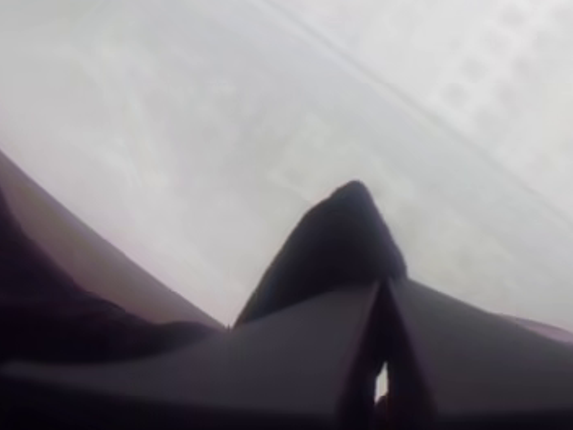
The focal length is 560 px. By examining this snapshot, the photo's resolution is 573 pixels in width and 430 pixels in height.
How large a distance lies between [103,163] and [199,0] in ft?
0.76

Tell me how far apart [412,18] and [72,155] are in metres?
0.43

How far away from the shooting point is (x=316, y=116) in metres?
0.55

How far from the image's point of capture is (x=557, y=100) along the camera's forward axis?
0.48 meters

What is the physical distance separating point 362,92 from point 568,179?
0.23 metres

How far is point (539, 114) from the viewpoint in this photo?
48.8 cm

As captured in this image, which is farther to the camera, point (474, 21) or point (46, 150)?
point (46, 150)

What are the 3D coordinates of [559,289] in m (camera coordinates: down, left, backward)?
(0.088, -0.294, -0.559)

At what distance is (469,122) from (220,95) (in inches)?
10.00

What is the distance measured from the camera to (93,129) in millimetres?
627

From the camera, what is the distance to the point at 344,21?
503mm

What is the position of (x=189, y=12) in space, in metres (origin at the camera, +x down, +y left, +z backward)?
(-0.201, 0.104, -0.537)

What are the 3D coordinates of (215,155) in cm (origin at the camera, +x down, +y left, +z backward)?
(-6.2, 7.7, -59.9)

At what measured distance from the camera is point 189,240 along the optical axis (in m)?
0.65

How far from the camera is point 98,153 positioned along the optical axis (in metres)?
0.64

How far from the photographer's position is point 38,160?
672 mm

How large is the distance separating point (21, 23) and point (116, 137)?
0.19 m

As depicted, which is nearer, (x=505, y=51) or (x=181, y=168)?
(x=505, y=51)

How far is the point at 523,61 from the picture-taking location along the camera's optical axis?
472 mm

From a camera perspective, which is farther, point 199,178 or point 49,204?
point 199,178

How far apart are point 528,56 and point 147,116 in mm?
403
